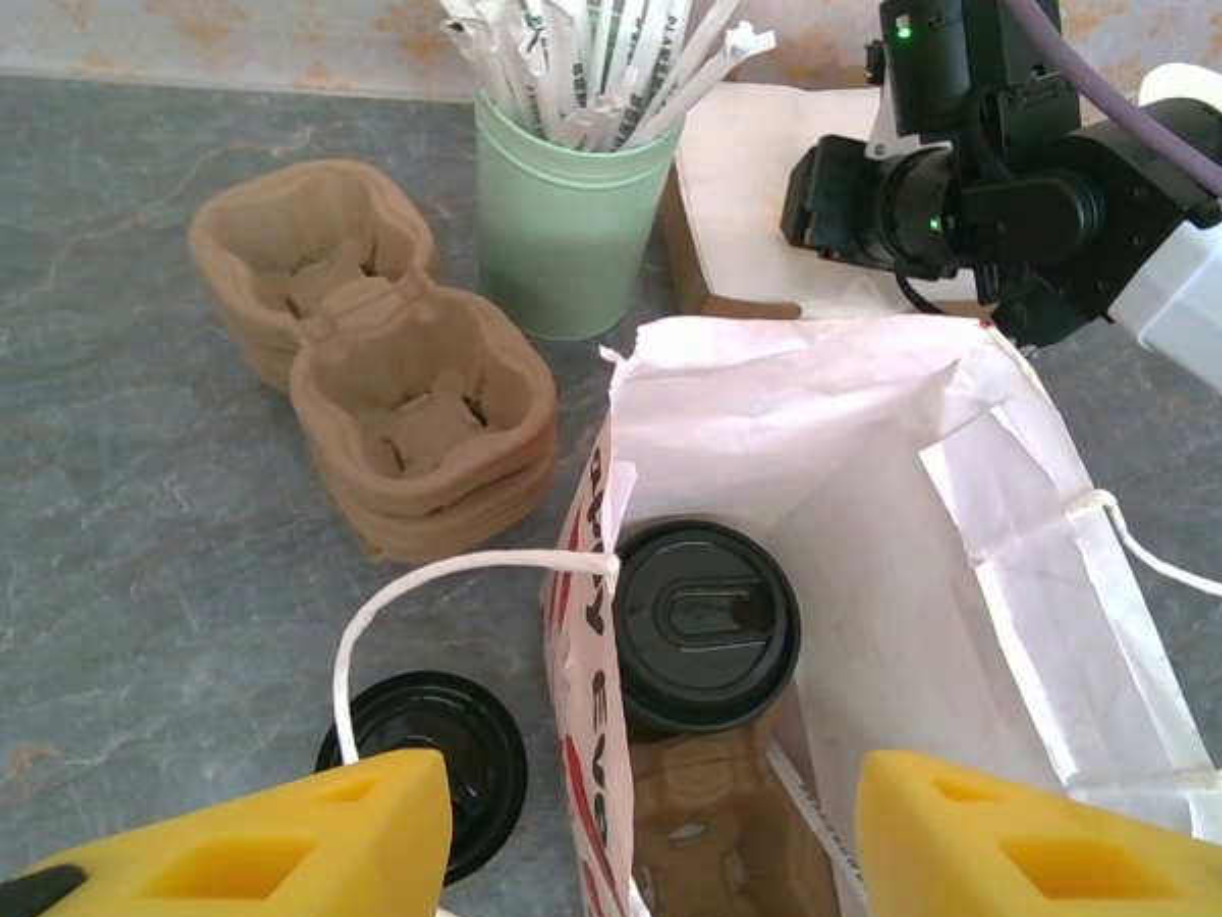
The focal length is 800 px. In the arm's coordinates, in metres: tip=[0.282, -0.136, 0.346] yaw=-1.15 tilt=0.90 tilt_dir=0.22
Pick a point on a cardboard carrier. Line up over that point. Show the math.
Cardboard carrier: at (703, 897)
Where the gripper would land: (502, 836)
Error right in the image ≈ 0.102 m
Error up in the image ≈ -0.027 m
Image right, in the arm's axes = (cos(yaw), sin(yaw)) = (cos(-1.15), sin(-1.15)) = (0.408, -0.913)
Image up, in the arm's axes = (-sin(yaw), cos(yaw)) = (0.913, 0.408)
Move = error right * image right + error up * image up = 0.102 * (0.408, -0.913) + (-0.027) * (0.913, 0.408) = (0.017, -0.104) m
Target = tip + move = (0.282, -0.136) + (0.017, -0.104) = (0.299, -0.240) m
Distance to move = sqrt(0.017^2 + (-0.104)^2) = 0.105 m
Lined up already (within 0.02 m)? 0.105 >= 0.02, so no
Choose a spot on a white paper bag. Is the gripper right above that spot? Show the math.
White paper bag: at (897, 510)
Where the gripper would land: (502, 836)
Error right in the image ≈ 0.126 m
Error up in the image ≈ 0.107 m
Image right, in the arm's axes = (cos(yaw), sin(yaw)) = (cos(-1.15), sin(-1.15)) = (0.408, -0.913)
Image up, in the arm's axes = (-sin(yaw), cos(yaw)) = (0.913, 0.408)
Move = error right * image right + error up * image up = 0.126 * (0.408, -0.913) + 0.107 * (0.913, 0.408) = (0.149, -0.071) m
Target = tip + move = (0.282, -0.136) + (0.149, -0.071) = (0.431, -0.207) m
Distance to move = sqrt(0.149^2 + (-0.071)^2) = 0.165 m
Lined up (within 0.02 m)? 0.165 >= 0.02, so no
